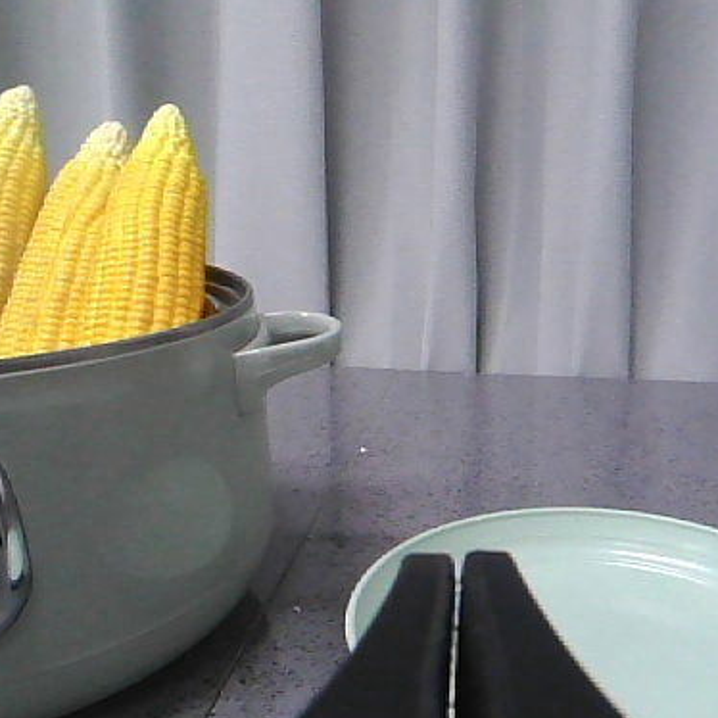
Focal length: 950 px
Input: How far should the hand move laterally to line up with the mint plate @ (692, 646)?
Output: Right 94 millimeters.
Input: do i go right to grab the cobs @ (58, 235)?
Output: No.
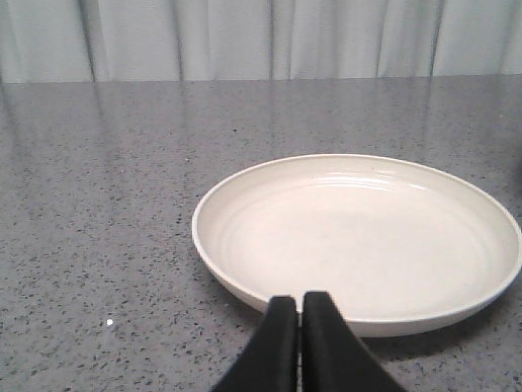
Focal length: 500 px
Input: How far should the hand move laterally to line up with the cream plate @ (358, 237)?
Output: Right 44 millimeters.
